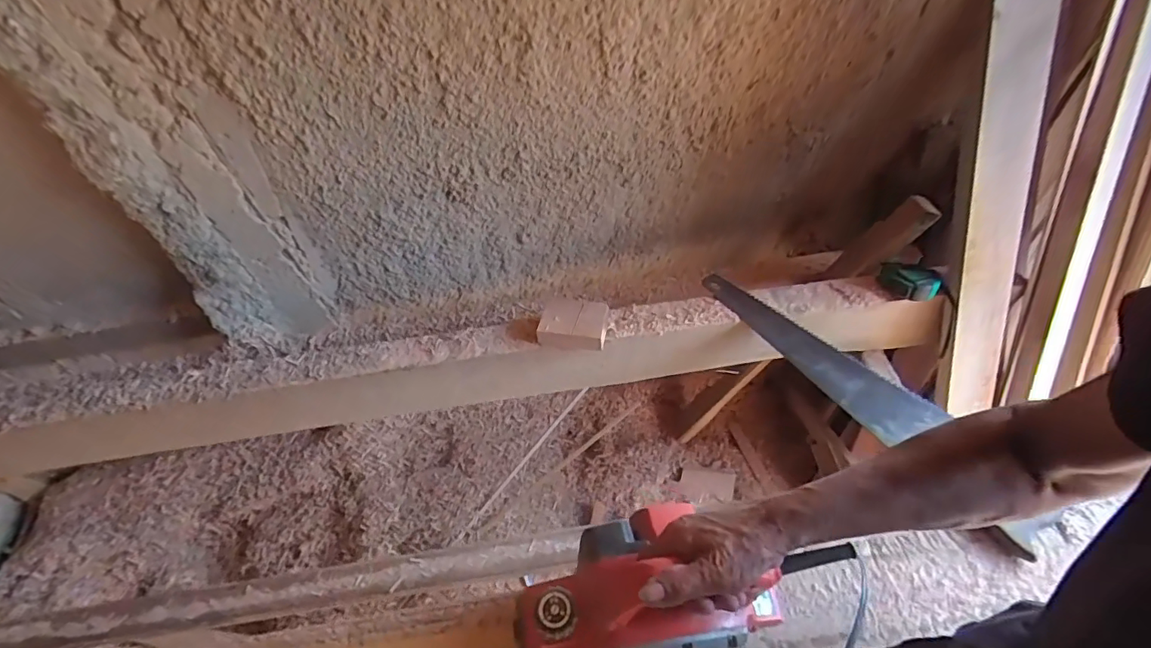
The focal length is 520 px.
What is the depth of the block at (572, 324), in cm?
79.3
